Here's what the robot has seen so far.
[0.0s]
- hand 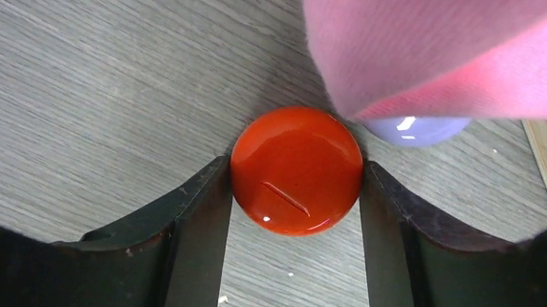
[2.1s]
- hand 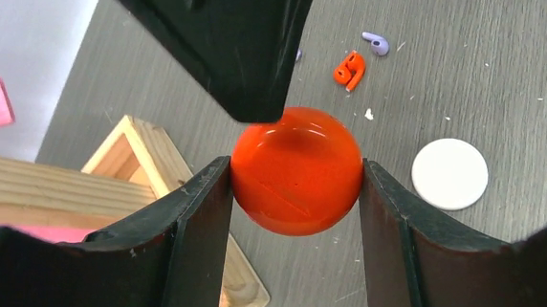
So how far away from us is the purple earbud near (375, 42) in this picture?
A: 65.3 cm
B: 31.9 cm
B
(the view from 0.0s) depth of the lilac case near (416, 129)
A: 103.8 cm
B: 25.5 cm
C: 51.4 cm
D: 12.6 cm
D
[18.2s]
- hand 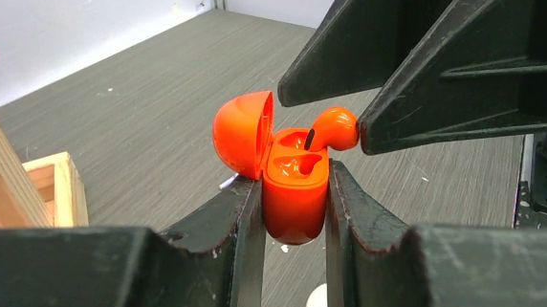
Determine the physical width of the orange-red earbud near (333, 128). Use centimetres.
1.6 cm
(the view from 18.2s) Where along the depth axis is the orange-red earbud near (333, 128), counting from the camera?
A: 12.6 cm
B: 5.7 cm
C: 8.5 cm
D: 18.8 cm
A
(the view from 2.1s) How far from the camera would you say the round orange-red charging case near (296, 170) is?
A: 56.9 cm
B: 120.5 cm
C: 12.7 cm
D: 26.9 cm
C
